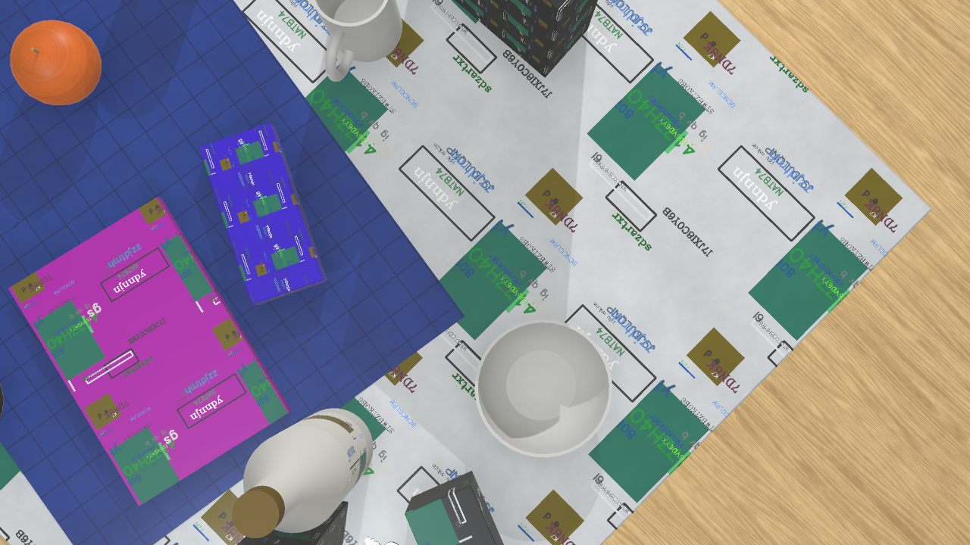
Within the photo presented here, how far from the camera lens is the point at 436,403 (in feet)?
2.925

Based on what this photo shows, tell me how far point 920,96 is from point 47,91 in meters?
1.492

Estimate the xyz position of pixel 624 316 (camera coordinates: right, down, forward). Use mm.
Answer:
(134, 42, 895)

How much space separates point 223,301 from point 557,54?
39.4cm

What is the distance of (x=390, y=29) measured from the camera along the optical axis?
2.807ft

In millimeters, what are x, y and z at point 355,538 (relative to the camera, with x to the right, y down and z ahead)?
(-123, 254, 885)

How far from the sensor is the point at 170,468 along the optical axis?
876mm

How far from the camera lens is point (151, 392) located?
2.884ft

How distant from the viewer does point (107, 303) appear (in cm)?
88.3

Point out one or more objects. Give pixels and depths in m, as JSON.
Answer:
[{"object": "bowl", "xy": [543, 388], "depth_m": 0.888}, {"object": "box", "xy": [262, 214], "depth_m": 0.875}]

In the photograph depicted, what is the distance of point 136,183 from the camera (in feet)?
2.959

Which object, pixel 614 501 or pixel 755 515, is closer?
pixel 614 501

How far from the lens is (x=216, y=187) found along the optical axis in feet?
2.875

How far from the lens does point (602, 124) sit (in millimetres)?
905

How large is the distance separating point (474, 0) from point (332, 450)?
431mm

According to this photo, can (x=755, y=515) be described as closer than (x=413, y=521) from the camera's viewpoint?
No

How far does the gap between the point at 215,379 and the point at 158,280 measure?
109 millimetres
